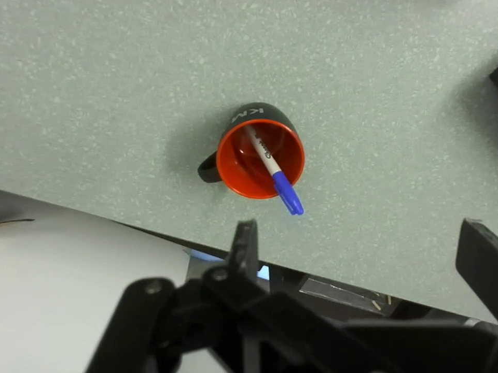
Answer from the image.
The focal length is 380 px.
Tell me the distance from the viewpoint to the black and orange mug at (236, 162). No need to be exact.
It's roughly 43 cm from the lens.
